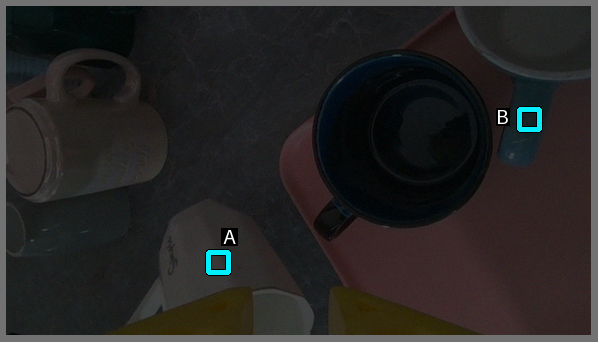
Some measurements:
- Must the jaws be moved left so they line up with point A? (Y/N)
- Y
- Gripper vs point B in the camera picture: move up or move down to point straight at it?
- up
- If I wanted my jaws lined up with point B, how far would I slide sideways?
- 102 mm right
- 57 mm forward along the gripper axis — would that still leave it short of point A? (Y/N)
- Y
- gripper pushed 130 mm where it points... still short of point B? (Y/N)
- N
